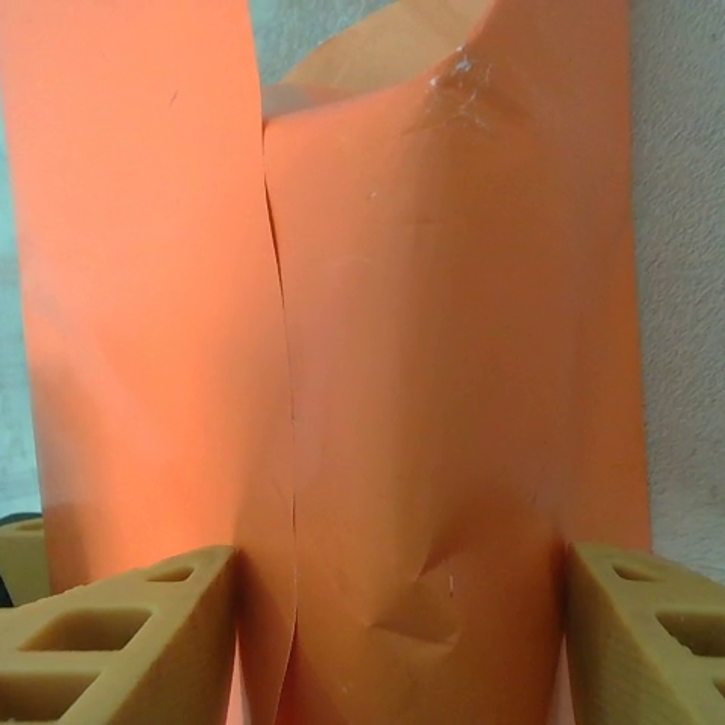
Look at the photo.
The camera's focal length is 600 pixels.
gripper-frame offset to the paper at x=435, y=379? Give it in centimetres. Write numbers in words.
right: zero centimetres, then up: four centimetres, then back: one centimetre
